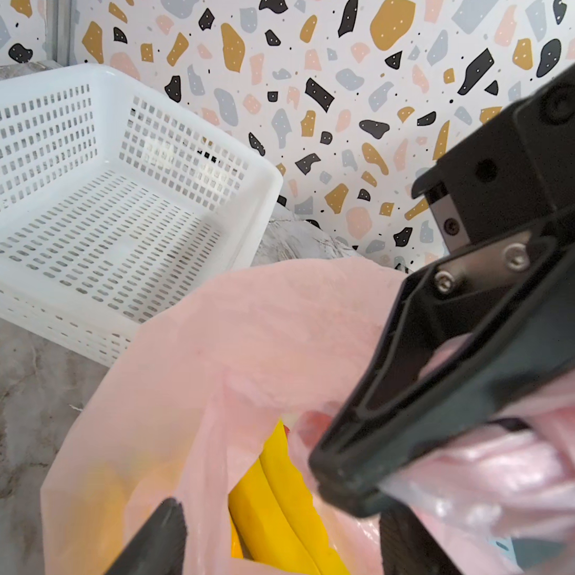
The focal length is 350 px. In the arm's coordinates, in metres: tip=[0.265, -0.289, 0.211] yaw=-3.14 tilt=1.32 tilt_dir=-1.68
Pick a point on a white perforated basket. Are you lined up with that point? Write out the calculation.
White perforated basket: pixel (53, 192)
Spot straight below the gripper: (284, 513)
Gap right in the image ≈ -0.204 m
Gap up in the image ≈ 0.341 m
Image right, in the arm's axes = (cos(yaw), sin(yaw)) = (cos(-3.14), sin(-3.14)) = (-1.000, -0.002)
Image up, in the arm's axes = (-sin(yaw), cos(yaw)) = (0.002, -1.000)
Move = gap right × image right + gap up × image up = -0.204 × (-1.000, -0.002) + 0.341 × (0.002, -1.000) = (0.205, -0.341) m
Target = tip + move = (0.265, -0.289) + (0.205, -0.341) = (0.470, -0.630) m
Distance to move = √(0.205² + (-0.341)²) = 0.398 m
Lined up (within 0.02 m)? 0.398 ≥ 0.02, so no
